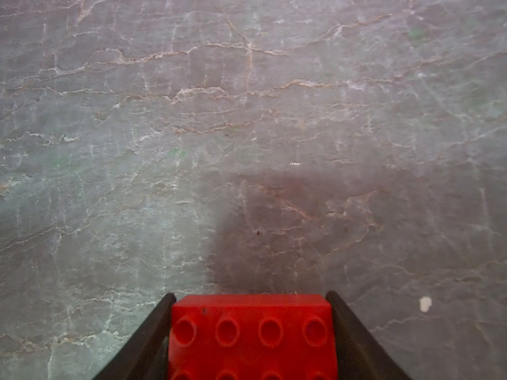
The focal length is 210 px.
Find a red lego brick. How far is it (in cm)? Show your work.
Pixel: (237, 337)
Edges: (170, 337), (333, 337)
Size in pixels = 333 - 170 = 163 px
True size ≈ 5.7 cm
Distance from the camera = focal length · true size / size in pixels = 210 · 5.7 / 163 = 7.3 cm
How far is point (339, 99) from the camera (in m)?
0.146
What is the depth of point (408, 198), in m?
0.125
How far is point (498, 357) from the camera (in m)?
0.102
